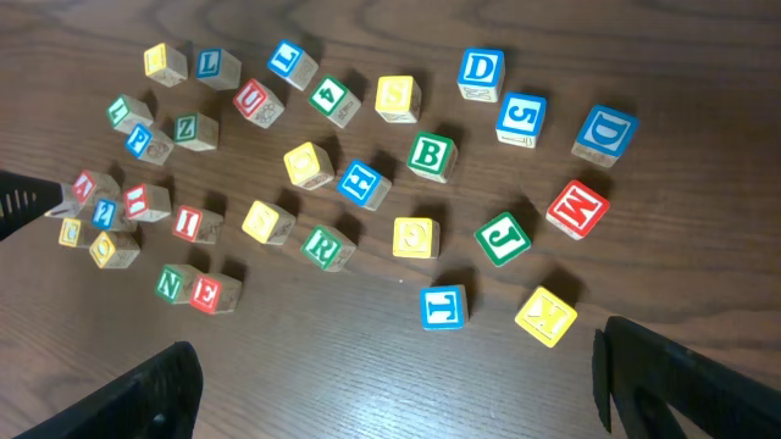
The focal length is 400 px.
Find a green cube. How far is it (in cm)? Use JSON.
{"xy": [435, 151], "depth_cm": 30.7}
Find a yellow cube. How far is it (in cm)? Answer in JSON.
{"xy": [546, 316], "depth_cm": 26.7}
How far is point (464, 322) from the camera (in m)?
0.284
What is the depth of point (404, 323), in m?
0.329
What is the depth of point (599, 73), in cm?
30.3
